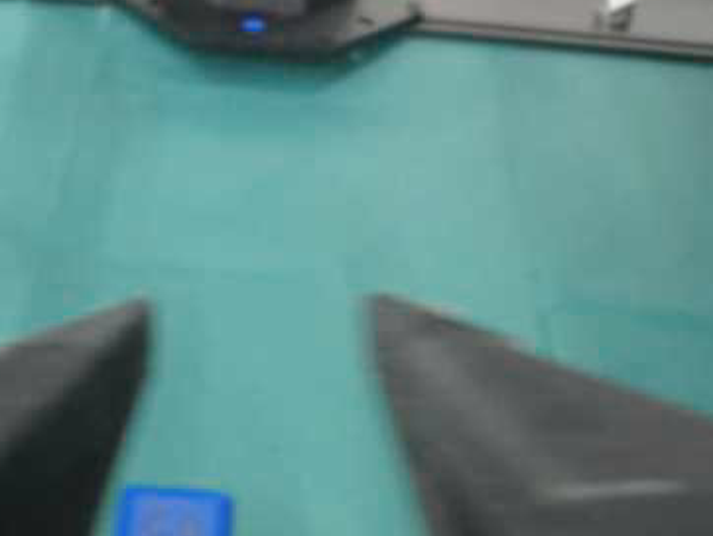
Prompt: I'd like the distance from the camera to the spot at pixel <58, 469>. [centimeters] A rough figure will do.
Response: around 12 cm

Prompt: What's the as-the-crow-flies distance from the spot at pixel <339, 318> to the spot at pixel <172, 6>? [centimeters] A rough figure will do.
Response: around 24 cm

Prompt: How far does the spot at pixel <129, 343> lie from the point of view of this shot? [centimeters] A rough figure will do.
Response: around 15 cm

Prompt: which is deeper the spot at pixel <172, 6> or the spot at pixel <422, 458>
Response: the spot at pixel <172, 6>

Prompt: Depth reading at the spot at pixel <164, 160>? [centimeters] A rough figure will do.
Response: around 63 cm

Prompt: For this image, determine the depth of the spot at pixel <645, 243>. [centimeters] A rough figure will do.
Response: around 63 cm

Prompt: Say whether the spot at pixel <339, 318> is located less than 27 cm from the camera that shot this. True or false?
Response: false

